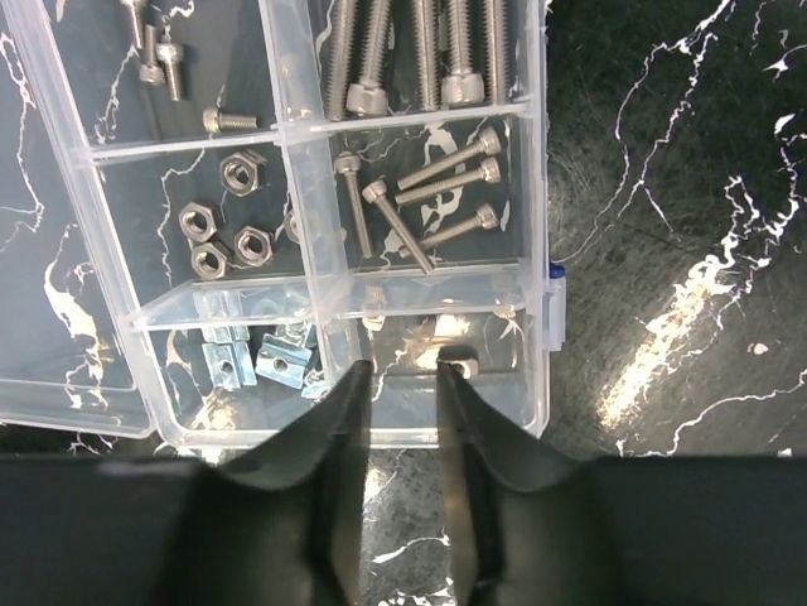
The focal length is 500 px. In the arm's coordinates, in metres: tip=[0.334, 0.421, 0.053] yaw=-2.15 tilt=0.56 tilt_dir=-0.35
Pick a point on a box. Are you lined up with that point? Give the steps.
Box: at (351, 303)
Where the gripper would land: (418, 326)
Gap right in the picture: about -0.019 m
Gap up in the picture: about 0.018 m
Picture right, in the arm's axes = (cos(yaw), sin(yaw)) = (cos(-2.15), sin(-2.15)) = (-0.547, -0.837)
Picture up, in the arm's axes = (-sin(yaw), cos(yaw)) = (0.837, -0.547)
Move = gap right * picture right + gap up * picture up = -0.019 * (-0.547, -0.837) + 0.018 * (0.837, -0.547) = (0.025, 0.006) m
Target = tip + move = (0.334, 0.421) + (0.025, 0.006) = (0.359, 0.427) m
Length of the move = sqrt(0.025^2 + 0.006^2) = 0.026 m
Lined up (within 0.02 m)? 0.026 >= 0.02, so no
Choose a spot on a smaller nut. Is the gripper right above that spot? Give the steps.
Smaller nut: at (254, 243)
Where the gripper would land: (418, 326)
Gap right in the picture: about -0.060 m
Gap up in the picture: about 0.032 m
Picture right, in the arm's axes = (cos(yaw), sin(yaw)) = (cos(-2.15), sin(-2.15)) = (-0.547, -0.837)
Picture up, in the arm's axes = (-sin(yaw), cos(yaw)) = (0.837, -0.547)
Move = gap right * picture right + gap up * picture up = -0.060 * (-0.547, -0.837) + 0.032 * (0.837, -0.547) = (0.060, 0.033) m
Target = tip + move = (0.334, 0.421) + (0.060, 0.033) = (0.394, 0.454) m
Length of the move = sqrt(0.060^2 + 0.033^2) = 0.068 m
Lined up (within 0.02 m)? 0.068 >= 0.02, so no
